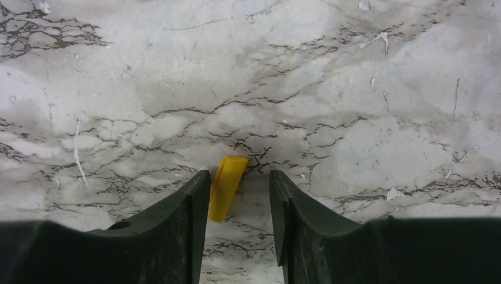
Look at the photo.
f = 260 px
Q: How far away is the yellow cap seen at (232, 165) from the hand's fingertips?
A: Estimated at 0.8 centimetres.
